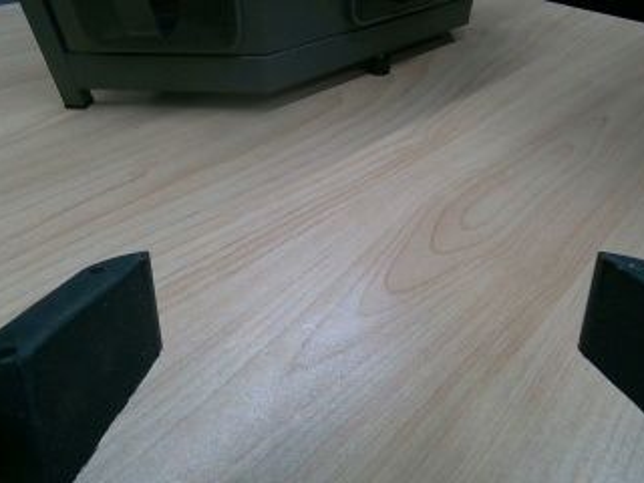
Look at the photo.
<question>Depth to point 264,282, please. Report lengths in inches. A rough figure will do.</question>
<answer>Approx. 7 in.</answer>
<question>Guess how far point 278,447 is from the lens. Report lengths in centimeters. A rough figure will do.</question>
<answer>Approx. 13 cm.</answer>
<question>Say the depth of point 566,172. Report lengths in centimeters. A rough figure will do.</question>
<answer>Approx. 25 cm.</answer>
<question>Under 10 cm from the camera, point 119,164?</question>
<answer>No.</answer>
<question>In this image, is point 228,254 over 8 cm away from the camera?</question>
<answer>Yes.</answer>
